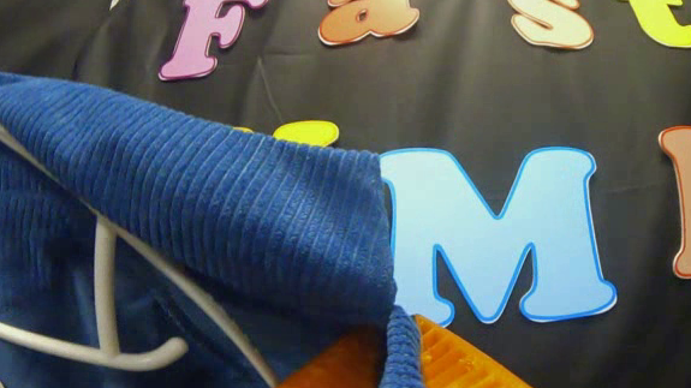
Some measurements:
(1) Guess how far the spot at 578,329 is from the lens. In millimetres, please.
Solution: 458
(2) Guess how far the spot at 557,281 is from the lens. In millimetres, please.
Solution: 480
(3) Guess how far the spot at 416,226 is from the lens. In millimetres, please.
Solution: 560
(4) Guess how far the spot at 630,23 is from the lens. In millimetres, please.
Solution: 580
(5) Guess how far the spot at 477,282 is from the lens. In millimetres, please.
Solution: 510
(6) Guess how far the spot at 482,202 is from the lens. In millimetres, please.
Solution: 544
